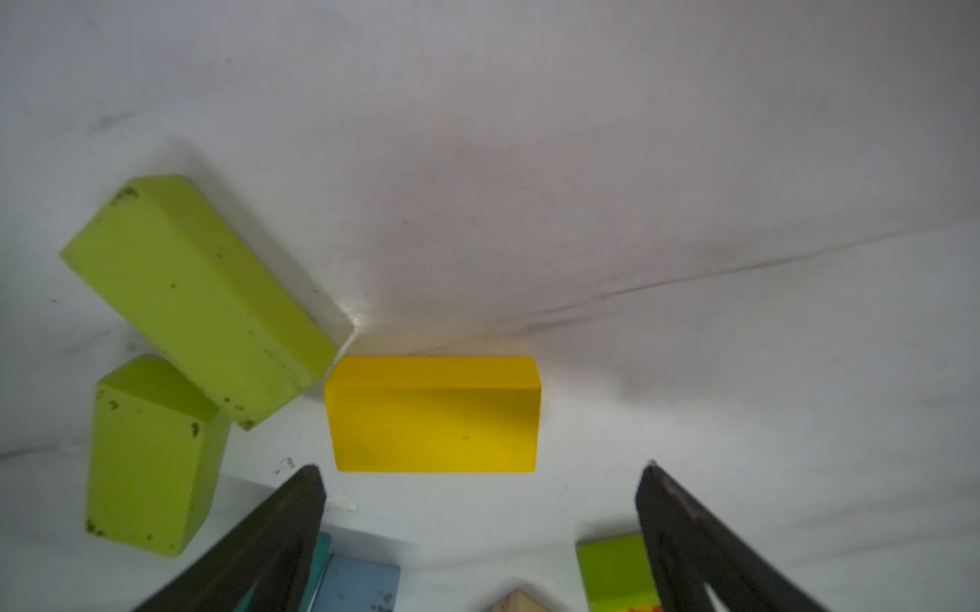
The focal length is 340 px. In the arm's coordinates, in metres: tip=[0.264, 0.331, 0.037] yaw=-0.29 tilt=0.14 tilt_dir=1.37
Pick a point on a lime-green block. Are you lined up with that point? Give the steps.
Lime-green block: pixel (158, 426)
Where the gripper would land: (474, 459)
Offset right in the image ~ -0.091 m
Offset up in the image ~ 0.011 m
Image right, in the arm's axes = (cos(yaw), sin(yaw)) = (cos(-0.29), sin(-0.29)) = (0.958, -0.286)
Image up, in the arm's axes = (-sin(yaw), cos(yaw)) = (0.286, 0.958)
Move = offset right * image right + offset up * image up = -0.091 * (0.958, -0.286) + 0.011 * (0.286, 0.958) = (-0.084, 0.037) m
New position = tip + move = (0.264, 0.331) + (-0.084, 0.037) = (0.180, 0.368) m
Length of the move = sqrt((-0.084)**2 + 0.037**2) = 0.092 m
Lined up (within 0.02 m)? 0.092 >= 0.02, so no
